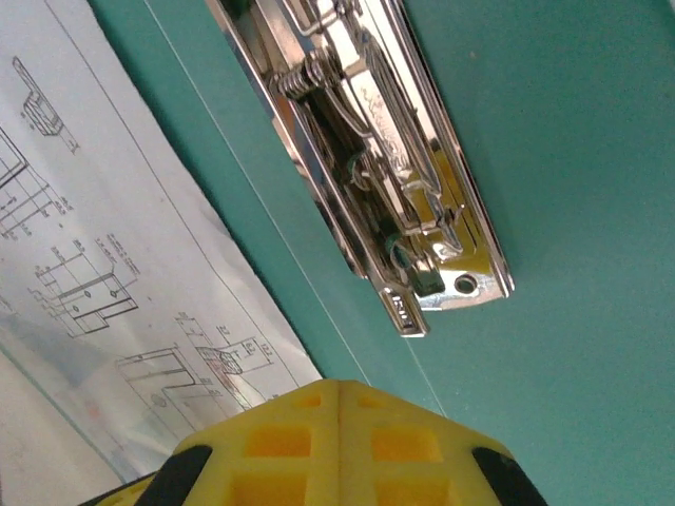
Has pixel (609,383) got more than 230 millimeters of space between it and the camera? no
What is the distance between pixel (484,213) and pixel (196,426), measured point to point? 17.7 centimeters
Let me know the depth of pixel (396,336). 12.4 centimeters
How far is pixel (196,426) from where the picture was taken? 20.3 centimeters
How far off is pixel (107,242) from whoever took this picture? 15.5 centimeters
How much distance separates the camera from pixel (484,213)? 9.4 centimeters
